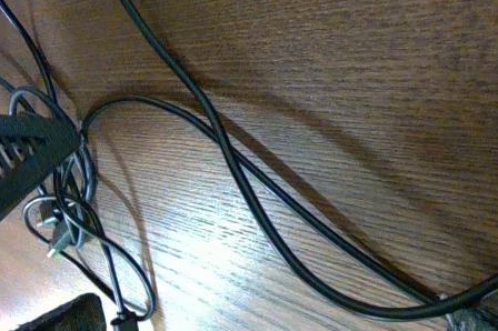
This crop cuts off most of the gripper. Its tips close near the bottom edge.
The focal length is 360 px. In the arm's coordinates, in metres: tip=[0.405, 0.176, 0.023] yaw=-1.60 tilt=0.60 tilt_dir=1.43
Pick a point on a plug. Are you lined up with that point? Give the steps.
Plug: pixel (123, 323)
Where the gripper would land if lowered straight down: (336, 258)
Error right in the picture ≈ -0.131 m
Error up in the picture ≈ -0.090 m
Picture right, in the arm's axes = (cos(yaw), sin(yaw)) = (cos(-1.60), sin(-1.60)) = (-0.029, -1.000)
Picture up, in the arm's axes = (-sin(yaw), cos(yaw)) = (1.000, -0.029)
Move = error right × picture right + error up × picture up = -0.131 × (-0.029, -1.000) + (-0.090) × (1.000, -0.029) = (-0.086, 0.134) m
Target = tip + move = (0.405, 0.176) + (-0.086, 0.134) = (0.319, 0.310) m
Length of the move = √((-0.086)² + 0.134²) = 0.159 m
Lined up (within 0.02 m)? 0.159 ≥ 0.02, so no
